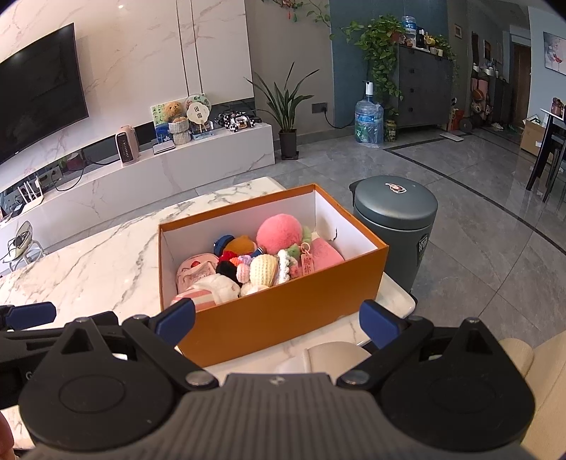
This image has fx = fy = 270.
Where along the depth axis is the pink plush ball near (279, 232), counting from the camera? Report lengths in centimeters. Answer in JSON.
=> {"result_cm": 42.9}
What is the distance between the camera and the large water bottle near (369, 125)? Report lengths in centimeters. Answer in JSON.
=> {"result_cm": 205.7}
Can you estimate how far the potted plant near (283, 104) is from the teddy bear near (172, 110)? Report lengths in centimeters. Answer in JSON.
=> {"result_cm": 78.7}
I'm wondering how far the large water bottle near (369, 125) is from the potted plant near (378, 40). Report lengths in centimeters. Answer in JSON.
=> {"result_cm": 86.0}
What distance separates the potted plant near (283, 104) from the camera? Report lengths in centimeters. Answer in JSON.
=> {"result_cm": 175.9}
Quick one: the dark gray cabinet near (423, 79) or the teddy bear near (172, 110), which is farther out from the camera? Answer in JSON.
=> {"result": "dark gray cabinet"}
